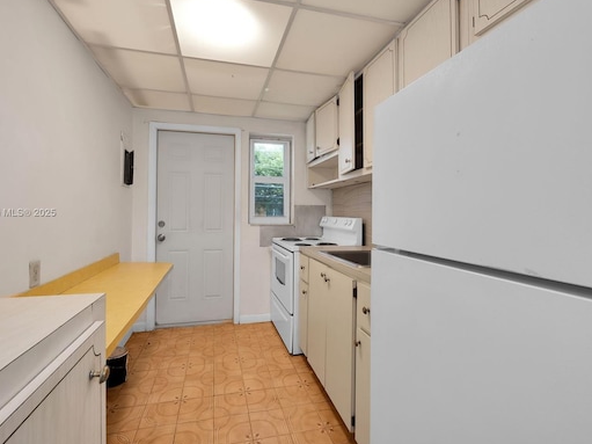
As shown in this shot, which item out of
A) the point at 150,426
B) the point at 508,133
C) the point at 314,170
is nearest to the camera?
the point at 508,133

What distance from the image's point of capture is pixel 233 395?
1805mm

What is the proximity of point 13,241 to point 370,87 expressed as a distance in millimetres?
2012

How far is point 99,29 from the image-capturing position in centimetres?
144

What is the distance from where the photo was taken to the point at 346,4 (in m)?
1.34

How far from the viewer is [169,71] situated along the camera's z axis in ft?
6.31

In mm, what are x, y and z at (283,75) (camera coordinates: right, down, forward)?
(-108, -1102, 2038)

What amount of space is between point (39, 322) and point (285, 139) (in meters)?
2.84

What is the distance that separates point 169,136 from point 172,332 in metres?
1.99

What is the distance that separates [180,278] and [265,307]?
97cm

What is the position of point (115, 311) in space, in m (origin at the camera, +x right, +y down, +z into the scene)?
(-0.79, 0.39, 1.16)

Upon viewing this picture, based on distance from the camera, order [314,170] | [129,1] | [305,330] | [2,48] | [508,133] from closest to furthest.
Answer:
[508,133] → [2,48] → [129,1] → [305,330] → [314,170]

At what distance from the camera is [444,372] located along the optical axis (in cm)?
63

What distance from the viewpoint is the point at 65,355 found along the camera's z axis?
530mm

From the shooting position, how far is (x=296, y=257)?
2.31 meters

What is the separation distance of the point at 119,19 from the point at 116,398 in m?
2.23

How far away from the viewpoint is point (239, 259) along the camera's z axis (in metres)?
2.93

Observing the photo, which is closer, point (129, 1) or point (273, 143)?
point (129, 1)

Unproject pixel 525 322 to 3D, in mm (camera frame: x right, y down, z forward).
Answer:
(374, 164, 488)

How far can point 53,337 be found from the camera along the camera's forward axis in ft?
1.66

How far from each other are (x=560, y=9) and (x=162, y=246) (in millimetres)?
2994

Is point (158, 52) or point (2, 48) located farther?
point (158, 52)

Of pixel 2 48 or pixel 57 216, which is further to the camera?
pixel 57 216
